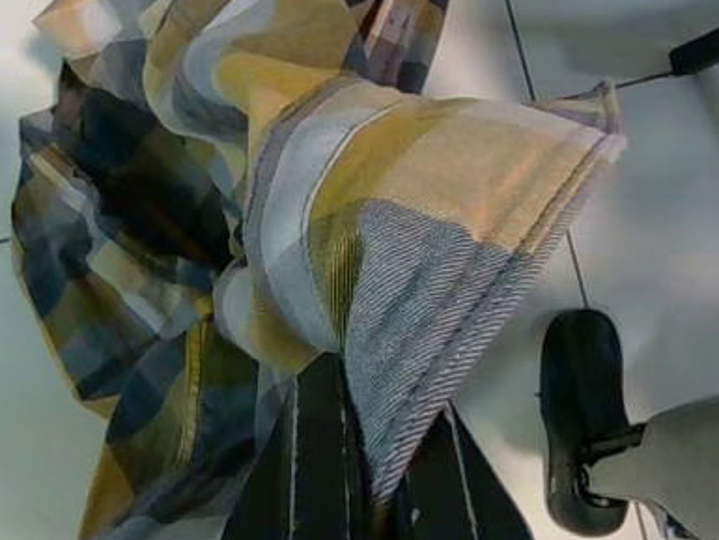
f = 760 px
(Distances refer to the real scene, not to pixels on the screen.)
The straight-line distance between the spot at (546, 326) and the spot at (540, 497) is fifteen centimetres.
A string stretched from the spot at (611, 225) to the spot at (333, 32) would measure fifty-seven centimetres.
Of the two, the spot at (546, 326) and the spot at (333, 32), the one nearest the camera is the spot at (333, 32).
